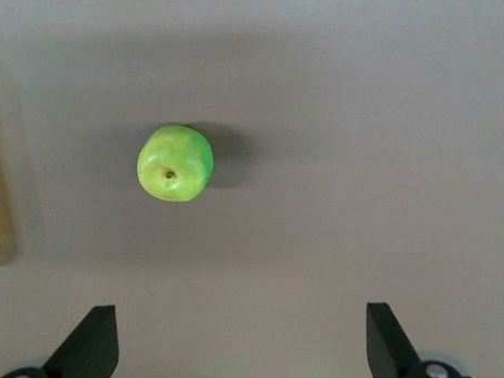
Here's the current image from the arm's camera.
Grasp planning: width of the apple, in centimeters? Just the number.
7
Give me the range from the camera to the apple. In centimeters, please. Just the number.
43
